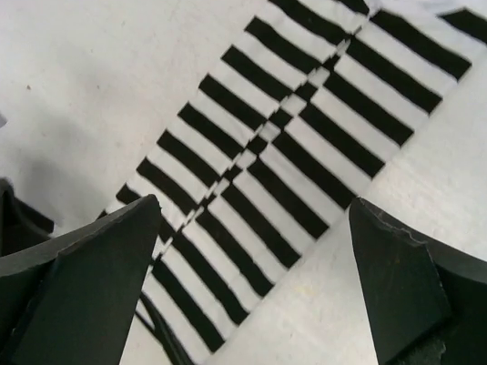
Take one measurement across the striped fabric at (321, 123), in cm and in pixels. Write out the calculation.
Actual size ≈ 20.2 cm
Endpoints: (232, 46), (378, 172)
Size in the image = sqrt((378 - 232)^2 + (172 - 46)^2) = 193 px
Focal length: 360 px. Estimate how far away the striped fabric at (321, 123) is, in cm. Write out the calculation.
Distance from the camera = focal length * actual size / size in the image = 360 * 20.2 / 193 = 37.7 cm
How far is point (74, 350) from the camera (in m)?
0.085
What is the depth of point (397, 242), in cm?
9.6
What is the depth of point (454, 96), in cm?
32.4
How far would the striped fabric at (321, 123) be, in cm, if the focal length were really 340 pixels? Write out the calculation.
Distance from the camera = focal length * actual size / size in the image = 340 * 20.2 / 193 = 35.6 cm
